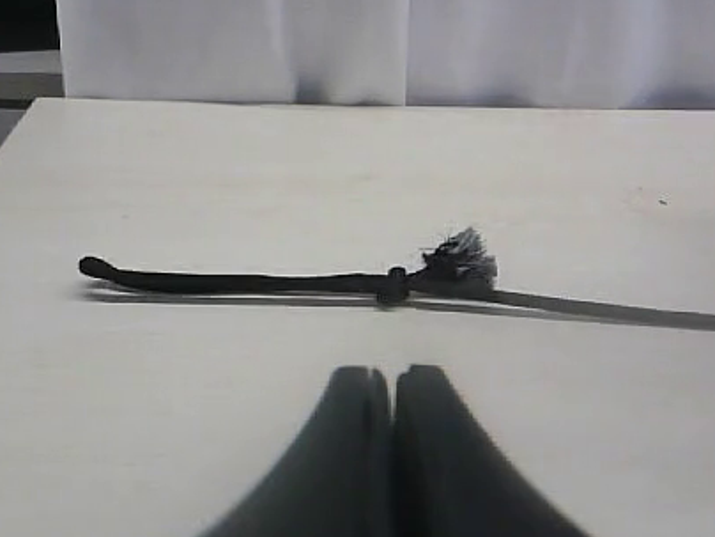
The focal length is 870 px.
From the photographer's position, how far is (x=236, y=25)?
63.9 cm

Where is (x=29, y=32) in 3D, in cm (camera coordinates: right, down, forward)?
(-27.0, -19.5, 73.1)

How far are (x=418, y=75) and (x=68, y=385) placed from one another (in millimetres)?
382

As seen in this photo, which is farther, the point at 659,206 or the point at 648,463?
the point at 659,206

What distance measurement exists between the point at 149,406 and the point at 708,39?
522mm

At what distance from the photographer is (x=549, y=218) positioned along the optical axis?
0.545 metres

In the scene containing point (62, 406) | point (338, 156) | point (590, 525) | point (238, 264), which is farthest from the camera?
point (338, 156)

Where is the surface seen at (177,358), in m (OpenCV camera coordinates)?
(-0.086, 0.043, 0.425)

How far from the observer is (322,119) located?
0.658 m

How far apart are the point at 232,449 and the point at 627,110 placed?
460 millimetres

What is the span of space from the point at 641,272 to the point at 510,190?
11.4cm

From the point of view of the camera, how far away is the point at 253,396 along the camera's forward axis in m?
0.403

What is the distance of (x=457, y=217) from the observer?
0.543 metres

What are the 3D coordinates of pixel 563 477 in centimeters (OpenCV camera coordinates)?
(8.6, 8.7, 36.2)

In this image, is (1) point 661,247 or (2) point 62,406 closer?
(2) point 62,406

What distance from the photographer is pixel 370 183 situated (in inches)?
22.74

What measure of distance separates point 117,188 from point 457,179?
22.1 cm

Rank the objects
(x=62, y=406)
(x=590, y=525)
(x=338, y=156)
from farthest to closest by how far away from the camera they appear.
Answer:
(x=338, y=156), (x=62, y=406), (x=590, y=525)

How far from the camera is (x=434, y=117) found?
0.668 meters

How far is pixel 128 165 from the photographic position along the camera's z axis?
1.929 feet

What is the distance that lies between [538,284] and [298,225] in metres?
0.149

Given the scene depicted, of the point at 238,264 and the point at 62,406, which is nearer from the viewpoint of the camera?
the point at 62,406

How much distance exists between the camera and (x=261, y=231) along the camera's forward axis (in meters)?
0.523
